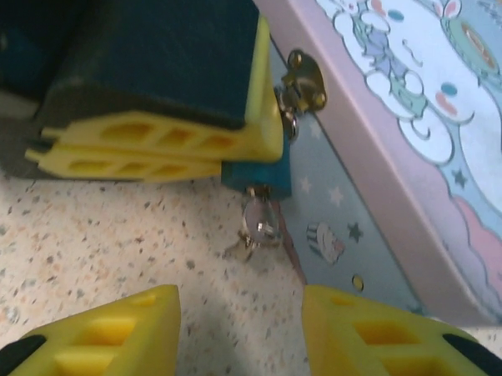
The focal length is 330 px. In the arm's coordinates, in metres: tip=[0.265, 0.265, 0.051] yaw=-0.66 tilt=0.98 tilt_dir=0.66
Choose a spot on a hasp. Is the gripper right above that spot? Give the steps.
Hasp: pixel (303, 82)
Going straight down, the gripper lands at: (204, 313)
Error right in the image ≈ 0.013 m
Error up in the image ≈ 0.066 m
Image right, in the arm's axes = (cos(yaw), sin(yaw)) = (cos(-0.66), sin(-0.66)) = (0.790, -0.613)
Image up, in the arm's axes = (-sin(yaw), cos(yaw)) = (0.613, 0.790)
Move = error right × image right + error up × image up = 0.013 × (0.790, -0.613) + 0.066 × (0.613, 0.790) = (0.051, 0.044) m
New position = tip + move = (0.265, 0.265) + (0.051, 0.044) = (0.316, 0.309) m
Length of the move = √(0.051² + 0.044²) = 0.067 m
Lined up (within 0.02 m)? 0.067 ≥ 0.02, so no
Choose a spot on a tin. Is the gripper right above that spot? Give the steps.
Tin: pixel (402, 101)
Going straight down, the gripper lands at: (204, 313)
Error right in the image ≈ 0.041 m
Error up in the image ≈ 0.056 m
Image right, in the arm's axes = (cos(yaw), sin(yaw)) = (cos(-0.66), sin(-0.66)) = (0.790, -0.613)
Image up, in the arm's axes = (-sin(yaw), cos(yaw)) = (0.613, 0.790)
Move = error right × image right + error up × image up = 0.041 × (0.790, -0.613) + 0.056 × (0.613, 0.790) = (0.067, 0.019) m
New position = tip + move = (0.265, 0.265) + (0.067, 0.019) = (0.332, 0.284) m
Length of the move = √(0.067² + 0.019²) = 0.070 m
Lined up (within 0.02 m)? 0.070 ≥ 0.02, so no
